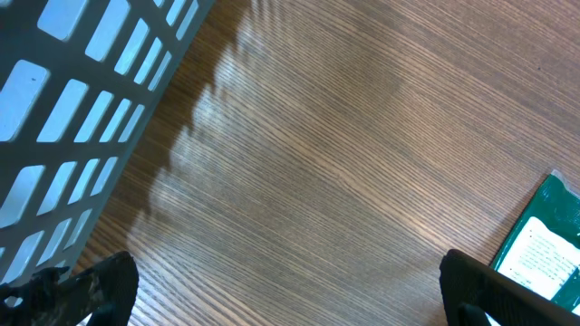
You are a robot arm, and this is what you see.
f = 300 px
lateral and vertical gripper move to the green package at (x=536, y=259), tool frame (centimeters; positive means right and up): 20.0, -10.1
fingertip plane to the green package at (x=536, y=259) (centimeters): 10.7
